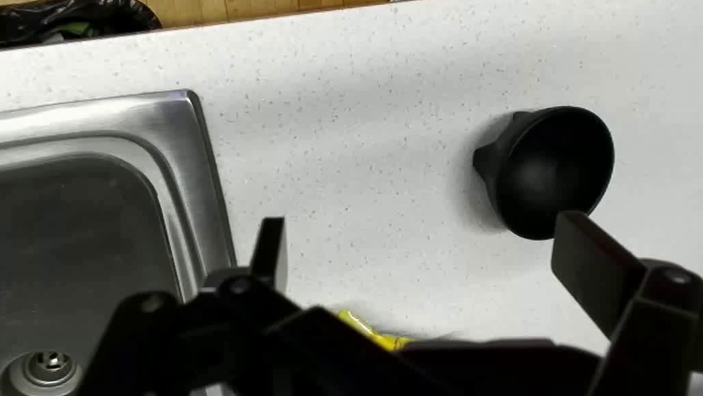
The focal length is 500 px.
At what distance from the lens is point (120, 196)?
19.72 inches

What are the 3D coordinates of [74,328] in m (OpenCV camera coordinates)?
(-0.305, 0.143, 0.539)

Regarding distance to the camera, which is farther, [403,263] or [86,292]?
[86,292]

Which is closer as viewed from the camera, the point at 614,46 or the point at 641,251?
the point at 614,46

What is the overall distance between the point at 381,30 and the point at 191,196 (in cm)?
20.5

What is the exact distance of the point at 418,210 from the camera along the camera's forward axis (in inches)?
18.81

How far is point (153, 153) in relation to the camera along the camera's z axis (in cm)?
37.4

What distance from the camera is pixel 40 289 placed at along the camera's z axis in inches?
20.04

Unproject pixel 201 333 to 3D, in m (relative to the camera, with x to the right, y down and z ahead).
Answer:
(-0.032, 0.029, 0.105)

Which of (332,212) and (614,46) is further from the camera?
(614,46)

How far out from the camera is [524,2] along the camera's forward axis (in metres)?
0.439

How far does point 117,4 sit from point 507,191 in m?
0.926

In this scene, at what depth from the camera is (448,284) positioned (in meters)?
0.524

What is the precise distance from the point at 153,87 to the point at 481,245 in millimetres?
348

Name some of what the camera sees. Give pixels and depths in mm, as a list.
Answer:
- black plastic bag (22, 23): 921 mm

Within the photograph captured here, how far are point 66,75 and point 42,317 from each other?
0.313 m

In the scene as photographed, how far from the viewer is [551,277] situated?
1.877 feet

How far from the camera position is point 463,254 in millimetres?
517
